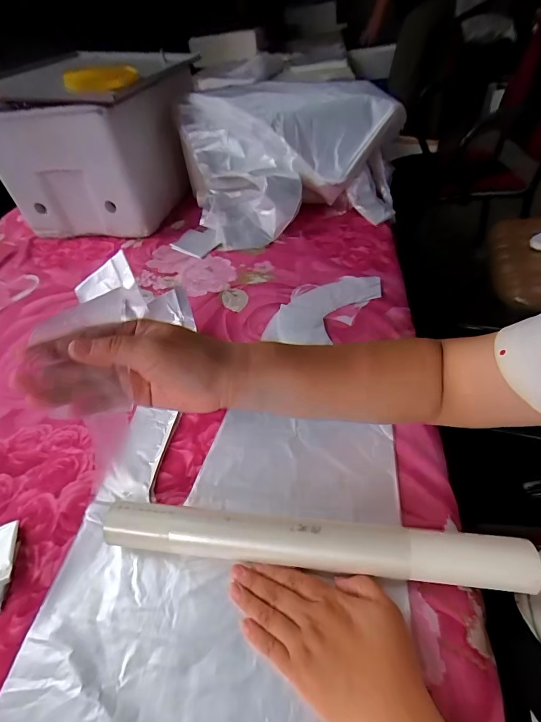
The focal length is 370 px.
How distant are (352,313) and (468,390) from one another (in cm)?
27.0

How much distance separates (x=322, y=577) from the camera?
31.1cm

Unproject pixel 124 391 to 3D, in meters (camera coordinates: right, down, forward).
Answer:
(-0.106, 0.022, 0.268)

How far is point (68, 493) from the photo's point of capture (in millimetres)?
390

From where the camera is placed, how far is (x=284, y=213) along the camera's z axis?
2.283 ft

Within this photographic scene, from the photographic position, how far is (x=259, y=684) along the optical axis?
0.883 feet

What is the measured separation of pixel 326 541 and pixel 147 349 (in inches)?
8.35

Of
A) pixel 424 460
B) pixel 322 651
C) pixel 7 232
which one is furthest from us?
pixel 7 232

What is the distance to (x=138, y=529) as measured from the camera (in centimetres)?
33.0

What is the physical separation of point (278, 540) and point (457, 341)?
230 millimetres

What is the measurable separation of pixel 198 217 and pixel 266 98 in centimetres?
26.0

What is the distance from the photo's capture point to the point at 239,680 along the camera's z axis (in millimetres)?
272

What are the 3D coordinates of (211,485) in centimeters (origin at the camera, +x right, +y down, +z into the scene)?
(-6.1, 13.0, 38.2)

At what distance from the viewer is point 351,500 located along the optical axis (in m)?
0.36

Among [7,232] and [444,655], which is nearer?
[444,655]

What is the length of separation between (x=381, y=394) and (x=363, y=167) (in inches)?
24.64

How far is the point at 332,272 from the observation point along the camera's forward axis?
62.9cm

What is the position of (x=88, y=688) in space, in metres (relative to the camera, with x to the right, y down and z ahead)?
(-0.138, 0.247, 0.275)

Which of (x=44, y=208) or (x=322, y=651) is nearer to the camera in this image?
(x=322, y=651)

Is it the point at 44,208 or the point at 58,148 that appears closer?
the point at 58,148

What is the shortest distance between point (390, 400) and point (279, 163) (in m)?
0.60

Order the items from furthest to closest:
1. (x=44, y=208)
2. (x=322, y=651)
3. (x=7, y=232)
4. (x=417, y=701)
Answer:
(x=7, y=232)
(x=44, y=208)
(x=322, y=651)
(x=417, y=701)

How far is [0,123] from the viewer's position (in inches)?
24.56
